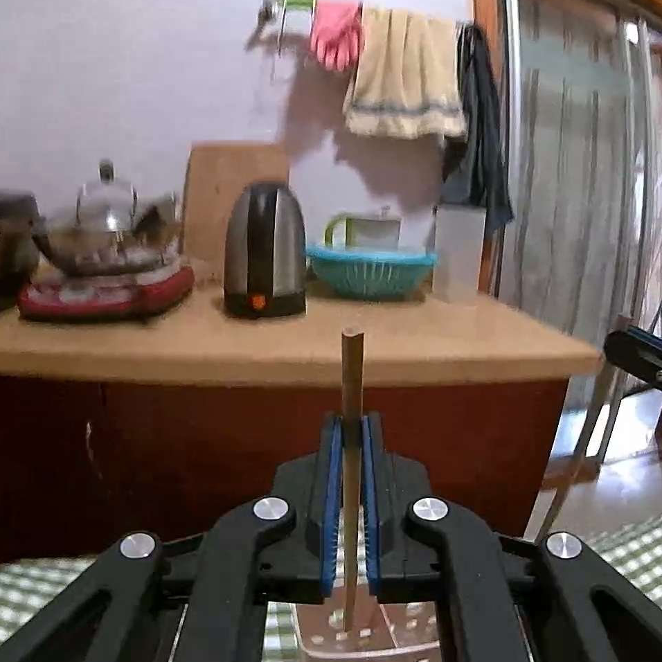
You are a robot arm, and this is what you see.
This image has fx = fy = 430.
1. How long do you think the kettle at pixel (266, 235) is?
220 mm.
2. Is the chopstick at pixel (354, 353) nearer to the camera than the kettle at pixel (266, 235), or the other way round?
The chopstick.
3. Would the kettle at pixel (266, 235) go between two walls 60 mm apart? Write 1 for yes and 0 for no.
0
